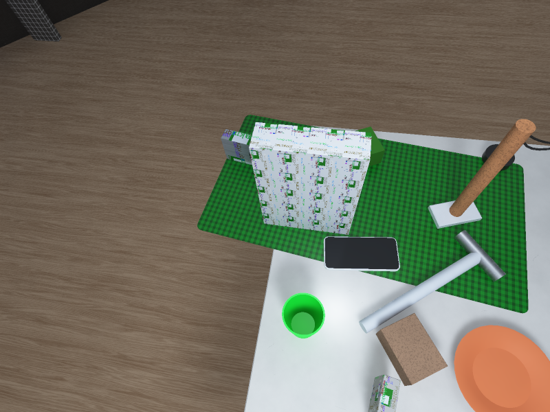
Query: Who's farther from the camera here, the surface at (x=212, y=72) or the phone located at (x=361, y=253)?
Result: surface at (x=212, y=72)
Query: Distance of the surface at (x=300, y=99) from the lens (centimeters)? Roughly is fine. Digits only.
Result: 205
Query: I'd like the distance from the camera to the box located at (x=309, y=175). Report lengths in centimeters. Roughly is fine. Digits only.
Result: 60
Query: What distance is the cup located at (x=303, y=314) from the camera at (centimeters)? Roughly is fine. Digits only.
Result: 69
